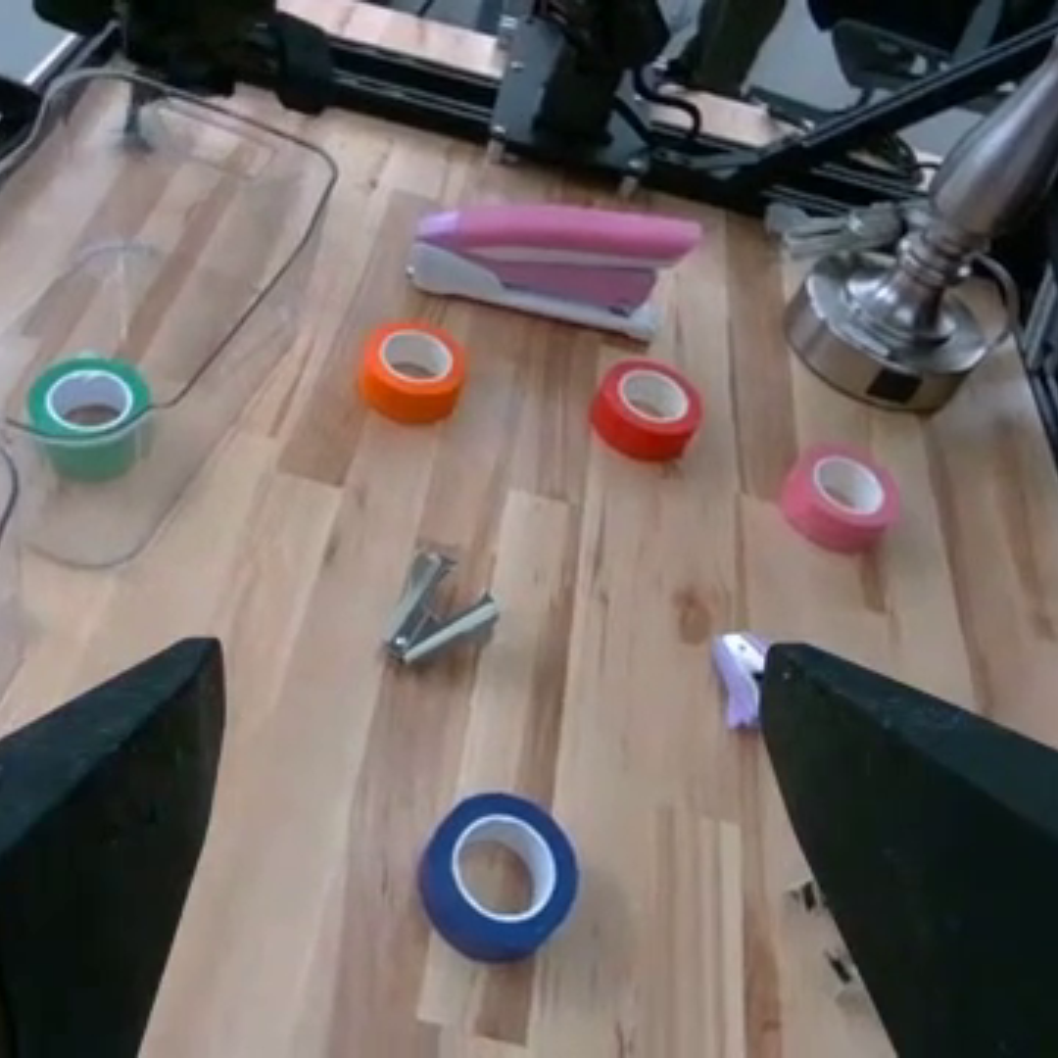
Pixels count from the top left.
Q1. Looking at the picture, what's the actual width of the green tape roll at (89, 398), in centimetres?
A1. ~5.6 cm

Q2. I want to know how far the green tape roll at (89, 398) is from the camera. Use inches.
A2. ~19.2 in

